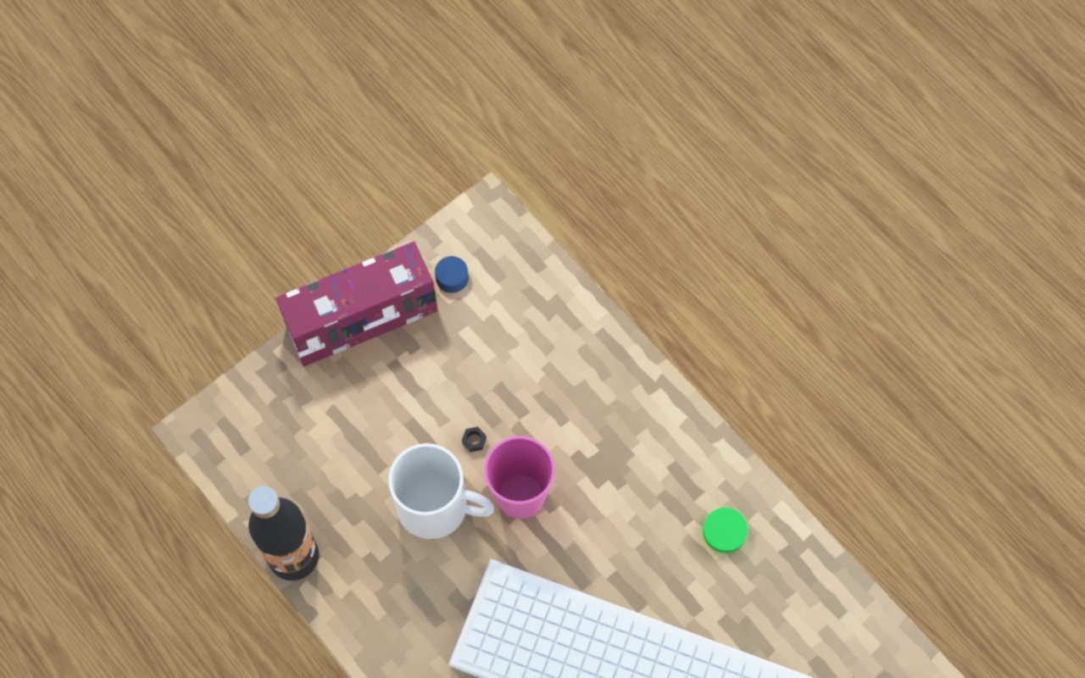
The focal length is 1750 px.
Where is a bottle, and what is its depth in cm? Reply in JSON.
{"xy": [281, 535], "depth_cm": 187.8}
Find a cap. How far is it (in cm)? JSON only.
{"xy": [725, 530], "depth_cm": 202.8}
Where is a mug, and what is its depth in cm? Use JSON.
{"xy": [431, 491], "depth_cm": 205.8}
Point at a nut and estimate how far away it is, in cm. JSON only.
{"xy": [470, 432], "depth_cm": 207.8}
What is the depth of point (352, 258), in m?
2.909
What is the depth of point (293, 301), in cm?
205.0
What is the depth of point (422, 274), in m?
2.062
